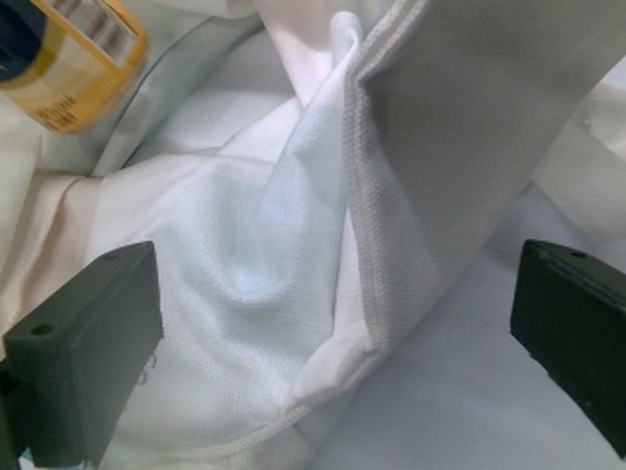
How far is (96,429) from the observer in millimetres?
65

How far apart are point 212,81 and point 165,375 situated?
0.19 meters

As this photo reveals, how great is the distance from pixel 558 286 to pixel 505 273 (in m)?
0.10

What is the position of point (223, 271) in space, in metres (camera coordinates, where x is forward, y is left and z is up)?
(0.142, 0.030, -0.012)

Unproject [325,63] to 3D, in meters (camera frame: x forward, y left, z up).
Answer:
(0.203, -0.006, 0.082)

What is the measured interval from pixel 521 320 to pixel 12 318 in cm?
19.4

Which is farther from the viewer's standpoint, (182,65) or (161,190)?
(182,65)

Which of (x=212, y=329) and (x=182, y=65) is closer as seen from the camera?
(x=212, y=329)

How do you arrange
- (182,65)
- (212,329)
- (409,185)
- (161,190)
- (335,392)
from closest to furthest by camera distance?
(409,185), (335,392), (212,329), (161,190), (182,65)

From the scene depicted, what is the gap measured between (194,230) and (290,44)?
0.389 feet

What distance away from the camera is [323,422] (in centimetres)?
14.3

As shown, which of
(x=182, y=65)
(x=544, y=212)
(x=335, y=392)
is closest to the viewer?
(x=335, y=392)

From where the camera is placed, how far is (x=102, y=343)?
67 mm

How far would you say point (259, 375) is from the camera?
0.459 ft

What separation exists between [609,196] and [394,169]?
9.2cm

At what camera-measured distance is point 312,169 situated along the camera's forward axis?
0.15 meters

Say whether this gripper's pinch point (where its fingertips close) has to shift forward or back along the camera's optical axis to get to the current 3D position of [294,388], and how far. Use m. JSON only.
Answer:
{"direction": "forward", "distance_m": 0.021}

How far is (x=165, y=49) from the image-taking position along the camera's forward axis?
0.24m

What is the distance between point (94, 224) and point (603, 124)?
204 millimetres

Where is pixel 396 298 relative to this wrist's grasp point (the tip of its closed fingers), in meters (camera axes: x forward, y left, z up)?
(-0.017, -0.014, -0.006)

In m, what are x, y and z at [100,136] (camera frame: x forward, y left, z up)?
(0.224, 0.114, 0.053)

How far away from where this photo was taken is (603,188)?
0.14 m

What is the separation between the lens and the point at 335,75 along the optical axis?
0.547 ft

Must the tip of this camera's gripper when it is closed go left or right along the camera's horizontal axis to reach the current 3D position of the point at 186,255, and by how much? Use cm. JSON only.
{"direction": "left", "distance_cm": 4.8}

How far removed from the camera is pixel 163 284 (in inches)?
5.66

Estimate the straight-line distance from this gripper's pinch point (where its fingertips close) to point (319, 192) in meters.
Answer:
0.05

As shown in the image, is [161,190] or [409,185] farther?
[161,190]
